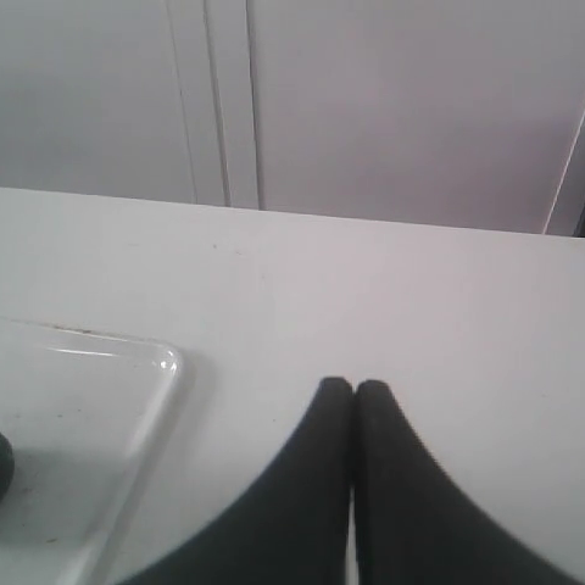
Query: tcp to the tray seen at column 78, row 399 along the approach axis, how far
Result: Approximately 28.6 cm.
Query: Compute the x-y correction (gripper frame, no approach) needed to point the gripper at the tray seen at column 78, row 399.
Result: Go 20.0 cm to the left and 17.5 cm down.
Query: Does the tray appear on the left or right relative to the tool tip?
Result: Easy: left.
